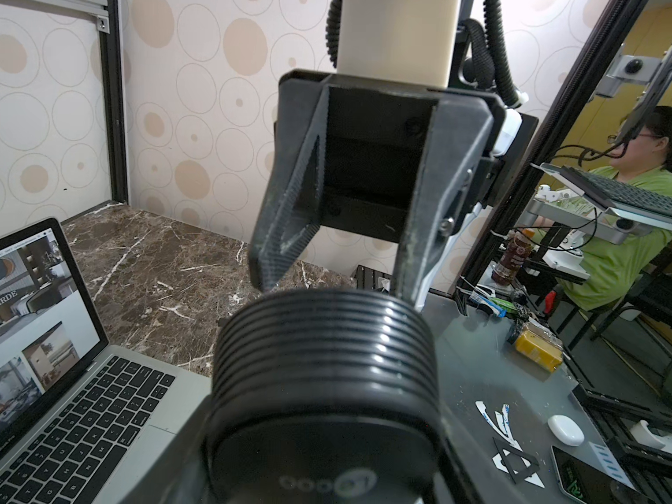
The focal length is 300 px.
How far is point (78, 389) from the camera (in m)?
0.40
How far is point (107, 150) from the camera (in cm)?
79.8
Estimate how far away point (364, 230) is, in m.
0.15
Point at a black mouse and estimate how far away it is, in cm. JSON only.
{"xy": [322, 364], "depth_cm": 5.8}
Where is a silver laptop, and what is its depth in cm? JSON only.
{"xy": [38, 388], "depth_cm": 36.4}
